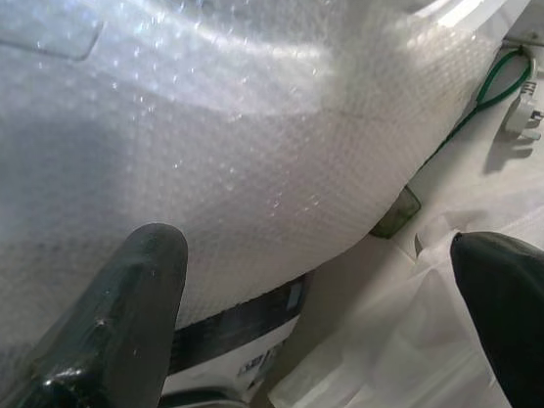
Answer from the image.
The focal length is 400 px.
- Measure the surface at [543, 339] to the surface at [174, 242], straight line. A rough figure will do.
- 3 inches
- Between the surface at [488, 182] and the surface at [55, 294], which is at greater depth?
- The surface at [488, 182]
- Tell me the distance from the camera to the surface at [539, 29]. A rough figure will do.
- 16 inches
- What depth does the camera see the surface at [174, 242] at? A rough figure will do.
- 4 inches
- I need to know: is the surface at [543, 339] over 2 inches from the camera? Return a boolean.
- True
